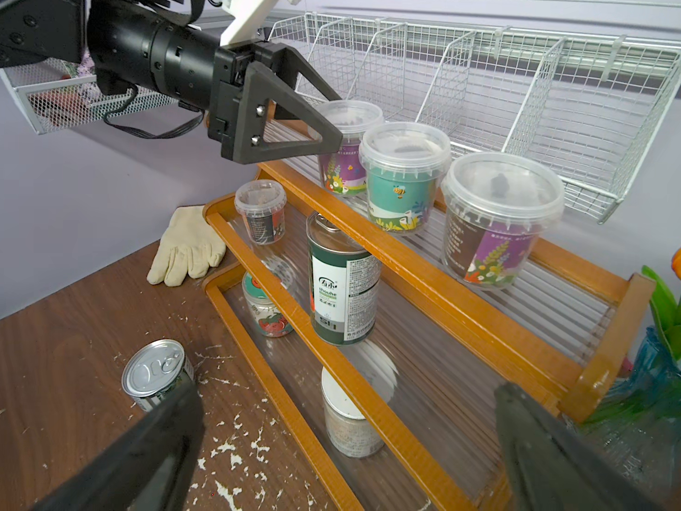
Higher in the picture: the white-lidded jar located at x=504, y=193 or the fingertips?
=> The white-lidded jar located at x=504, y=193.
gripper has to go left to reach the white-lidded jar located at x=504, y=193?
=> No.
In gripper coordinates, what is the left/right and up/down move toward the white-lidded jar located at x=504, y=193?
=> Right 91 millimeters, then up 24 millimeters.
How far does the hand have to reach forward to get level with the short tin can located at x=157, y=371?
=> Approx. 222 millimeters.
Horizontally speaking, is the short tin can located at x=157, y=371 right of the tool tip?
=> No.
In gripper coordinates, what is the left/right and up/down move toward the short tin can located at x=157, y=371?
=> Left 252 millimeters, then down 254 millimeters.
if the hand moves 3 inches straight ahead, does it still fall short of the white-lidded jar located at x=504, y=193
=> Yes.
